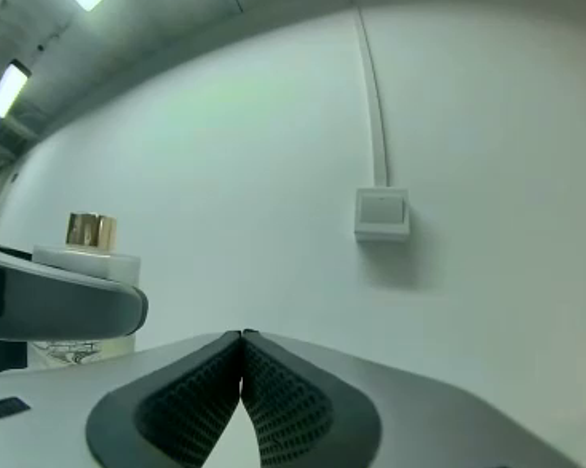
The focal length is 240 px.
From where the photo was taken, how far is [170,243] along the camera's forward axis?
0.521 m

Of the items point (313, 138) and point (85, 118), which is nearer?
point (313, 138)

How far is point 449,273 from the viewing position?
361mm

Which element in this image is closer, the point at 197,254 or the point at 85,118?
the point at 197,254

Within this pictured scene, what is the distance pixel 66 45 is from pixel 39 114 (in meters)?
1.126

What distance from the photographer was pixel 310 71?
1.946 ft

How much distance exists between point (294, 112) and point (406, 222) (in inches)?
14.78

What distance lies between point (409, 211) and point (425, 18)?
66.7 cm

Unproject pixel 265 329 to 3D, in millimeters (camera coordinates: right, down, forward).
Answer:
(-43, 166, 406)

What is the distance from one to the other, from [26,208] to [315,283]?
68.87 inches

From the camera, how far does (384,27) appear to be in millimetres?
581

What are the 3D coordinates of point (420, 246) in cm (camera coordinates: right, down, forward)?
(20.9, 2.3, 38.6)

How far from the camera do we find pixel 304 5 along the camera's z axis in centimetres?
75.2

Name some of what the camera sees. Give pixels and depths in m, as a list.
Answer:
- socket (382, 216): 0.379 m

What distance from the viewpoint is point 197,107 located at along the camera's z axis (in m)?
0.680

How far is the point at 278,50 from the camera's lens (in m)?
0.673

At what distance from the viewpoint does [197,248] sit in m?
0.498

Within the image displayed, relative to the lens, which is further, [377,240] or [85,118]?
[85,118]
